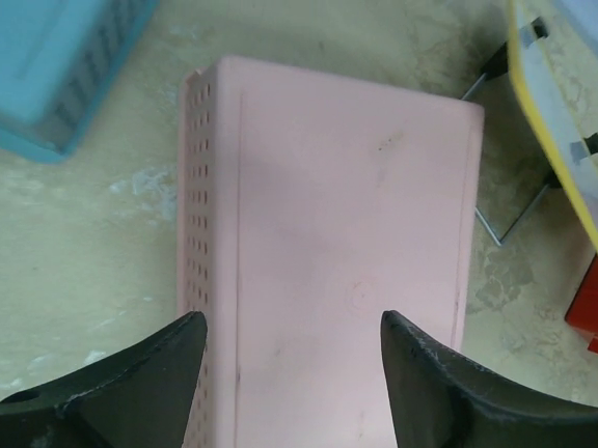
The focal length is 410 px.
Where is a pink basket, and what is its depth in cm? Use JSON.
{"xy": [326, 186], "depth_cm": 23.6}
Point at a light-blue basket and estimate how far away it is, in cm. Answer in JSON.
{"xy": [52, 56], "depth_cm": 17.2}
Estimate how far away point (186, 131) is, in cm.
27.3
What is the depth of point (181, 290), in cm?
29.1
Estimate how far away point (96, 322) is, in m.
0.270
